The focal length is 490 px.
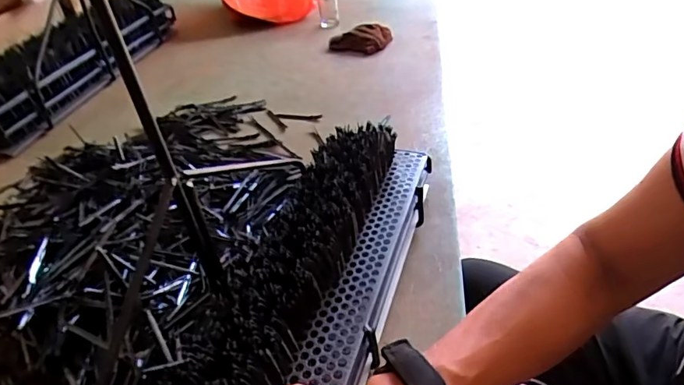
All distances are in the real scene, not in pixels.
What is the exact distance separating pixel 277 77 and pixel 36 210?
50.5 centimetres

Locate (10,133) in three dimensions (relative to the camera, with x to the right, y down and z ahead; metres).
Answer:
(-0.537, -0.097, 0.866)

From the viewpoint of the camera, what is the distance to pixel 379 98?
914mm

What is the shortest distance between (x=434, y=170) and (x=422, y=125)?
0.13 metres

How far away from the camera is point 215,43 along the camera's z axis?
114.4 cm

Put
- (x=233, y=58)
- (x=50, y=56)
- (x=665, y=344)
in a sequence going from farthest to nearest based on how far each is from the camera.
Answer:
1. (x=233, y=58)
2. (x=50, y=56)
3. (x=665, y=344)

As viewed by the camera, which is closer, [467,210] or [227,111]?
[227,111]

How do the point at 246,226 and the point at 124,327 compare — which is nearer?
the point at 124,327

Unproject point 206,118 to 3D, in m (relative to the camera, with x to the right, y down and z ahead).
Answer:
(-0.237, -0.132, 0.902)

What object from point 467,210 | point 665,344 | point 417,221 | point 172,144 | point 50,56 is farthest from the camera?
point 467,210

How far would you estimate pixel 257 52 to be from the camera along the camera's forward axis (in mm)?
1116

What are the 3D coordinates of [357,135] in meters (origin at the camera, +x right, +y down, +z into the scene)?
(0.021, -0.073, 0.630)

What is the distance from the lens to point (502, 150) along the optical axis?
1.40 meters

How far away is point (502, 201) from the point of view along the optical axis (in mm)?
1462

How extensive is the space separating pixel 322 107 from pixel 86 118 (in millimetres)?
457

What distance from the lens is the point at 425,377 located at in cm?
31.5

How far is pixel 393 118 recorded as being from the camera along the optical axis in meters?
0.86

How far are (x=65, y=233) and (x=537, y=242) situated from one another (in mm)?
1150

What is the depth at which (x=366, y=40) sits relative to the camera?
1066 millimetres

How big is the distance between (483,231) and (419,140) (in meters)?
0.70

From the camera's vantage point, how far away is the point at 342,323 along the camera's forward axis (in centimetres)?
45.9
